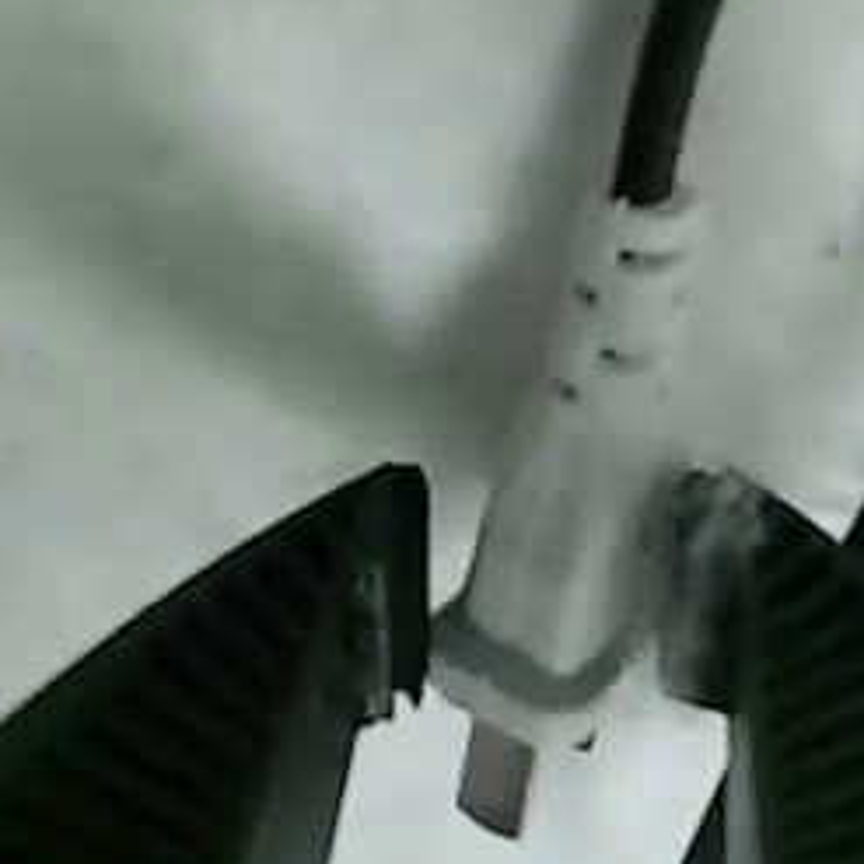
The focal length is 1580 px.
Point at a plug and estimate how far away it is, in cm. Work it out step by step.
Pixel: (547, 627)
Edges: (496, 478), (647, 534)
Apparent size = sqrt((647 - 496)^2 + (534 - 478)^2) = 161 px
Real size ≈ 1.2 cm
Depth = focal length * real size / apparent size = 1580 * 1.2 / 161 = 11.8 cm
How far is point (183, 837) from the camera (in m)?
0.092
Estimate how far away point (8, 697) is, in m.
0.157
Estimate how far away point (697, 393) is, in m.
0.129
